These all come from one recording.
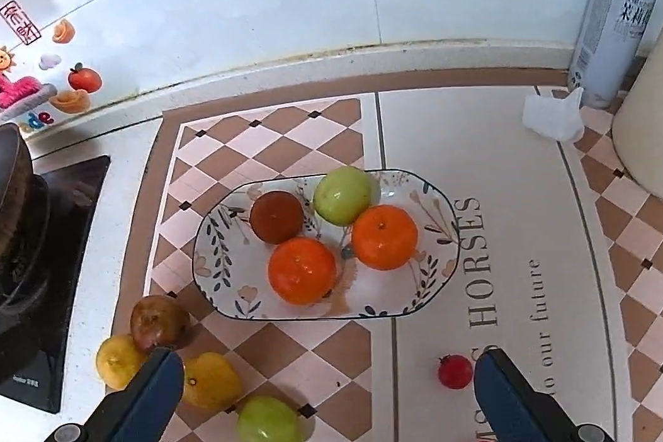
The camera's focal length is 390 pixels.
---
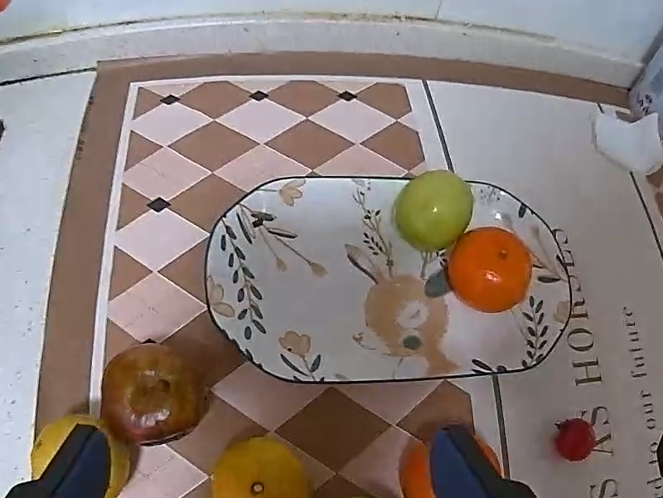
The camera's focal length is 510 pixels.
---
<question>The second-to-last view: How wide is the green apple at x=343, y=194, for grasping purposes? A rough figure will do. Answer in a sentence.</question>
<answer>The real width of the green apple at x=343, y=194 is roughly 7 cm.</answer>
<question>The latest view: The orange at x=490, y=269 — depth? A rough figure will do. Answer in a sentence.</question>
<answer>Looking through the camera, the orange at x=490, y=269 is about 33 cm away.</answer>
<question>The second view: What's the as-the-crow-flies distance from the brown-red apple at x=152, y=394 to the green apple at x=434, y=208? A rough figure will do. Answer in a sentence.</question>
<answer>Taking depth into account, the brown-red apple at x=152, y=394 and the green apple at x=434, y=208 are 22 cm apart.</answer>
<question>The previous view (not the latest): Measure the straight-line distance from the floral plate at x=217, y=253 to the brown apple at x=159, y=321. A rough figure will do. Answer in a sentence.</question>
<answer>Between the floral plate at x=217, y=253 and the brown apple at x=159, y=321, the distance is 11 cm.</answer>
